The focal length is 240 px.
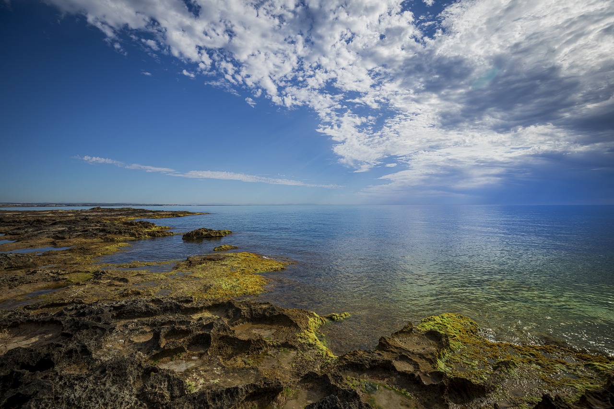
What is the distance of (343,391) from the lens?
5938mm

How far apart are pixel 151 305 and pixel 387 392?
33.2ft

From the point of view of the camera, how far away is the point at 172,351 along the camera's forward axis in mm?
7512

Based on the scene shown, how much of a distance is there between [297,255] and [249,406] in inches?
790

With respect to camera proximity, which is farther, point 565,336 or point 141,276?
point 141,276

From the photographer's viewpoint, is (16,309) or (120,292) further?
(120,292)

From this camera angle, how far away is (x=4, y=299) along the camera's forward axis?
12.2 m

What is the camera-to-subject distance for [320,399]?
5.96m

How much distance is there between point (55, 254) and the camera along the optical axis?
22.3 meters

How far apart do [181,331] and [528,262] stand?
30.5 metres

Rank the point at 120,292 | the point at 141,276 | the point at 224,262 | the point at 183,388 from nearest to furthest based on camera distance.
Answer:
the point at 183,388
the point at 120,292
the point at 141,276
the point at 224,262

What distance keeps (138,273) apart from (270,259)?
1050cm

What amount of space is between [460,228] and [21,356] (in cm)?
6681

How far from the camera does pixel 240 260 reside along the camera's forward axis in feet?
70.9

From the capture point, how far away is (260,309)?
10680mm

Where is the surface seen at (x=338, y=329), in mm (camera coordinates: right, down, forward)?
(1343, 5352, 10188)

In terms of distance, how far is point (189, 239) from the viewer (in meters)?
35.5

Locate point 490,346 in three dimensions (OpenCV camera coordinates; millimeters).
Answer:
(6935, 5399, 9031)

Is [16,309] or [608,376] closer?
[608,376]

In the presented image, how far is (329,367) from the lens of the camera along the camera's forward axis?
7219 millimetres

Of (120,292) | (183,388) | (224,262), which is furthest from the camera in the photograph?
(224,262)

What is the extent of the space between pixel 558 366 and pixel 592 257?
28678 mm

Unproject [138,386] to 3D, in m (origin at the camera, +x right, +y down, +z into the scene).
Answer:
(-4.13, 4.48, 5.85)
